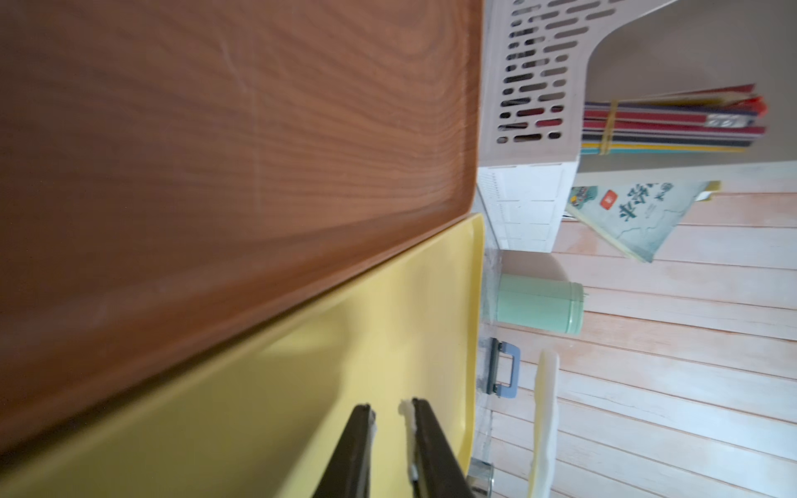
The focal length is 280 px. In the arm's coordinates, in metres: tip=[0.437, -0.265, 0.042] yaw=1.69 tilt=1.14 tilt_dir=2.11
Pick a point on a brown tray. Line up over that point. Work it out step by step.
Brown tray: at (239, 147)
Spot straight below the gripper: (343, 396)
Gap right in the picture ≈ -0.039 m
Gap up in the picture ≈ 0.075 m
Picture right, in the arm's axes = (cos(yaw), sin(yaw)) = (cos(1.69), sin(1.69)) = (-0.119, 0.993)
Picture up, in the arm's axes = (-sin(yaw), cos(yaw)) = (-0.993, -0.119)
Move = gap right × picture right + gap up × picture up = -0.039 × (-0.119, 0.993) + 0.075 × (-0.993, -0.119) = (-0.070, -0.048) m
Goal = tip + move = (0.437, -0.265) + (-0.070, -0.048) = (0.367, -0.313) m
Length of the move = √((-0.070)² + (-0.048)²) = 0.085 m
Already lined up (within 0.02 m)? 0.085 ≥ 0.02, so no
